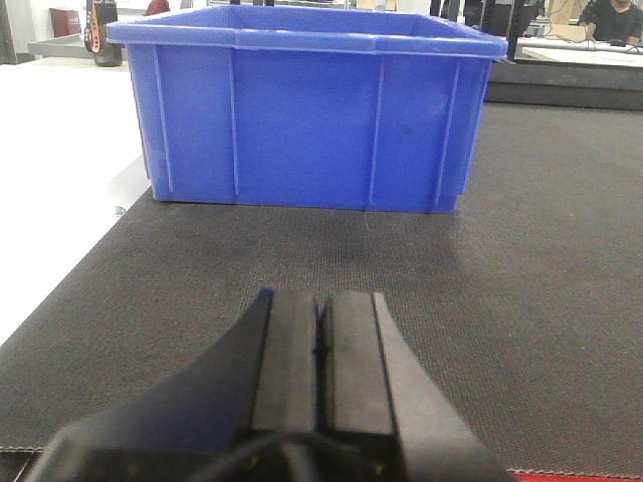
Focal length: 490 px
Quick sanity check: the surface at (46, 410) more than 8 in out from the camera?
yes
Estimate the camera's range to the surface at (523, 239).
46.2 cm
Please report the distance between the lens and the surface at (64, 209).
49.5 cm
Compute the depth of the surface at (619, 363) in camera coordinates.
30.9 cm
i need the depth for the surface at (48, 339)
30.7 cm
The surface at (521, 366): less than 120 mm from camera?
no
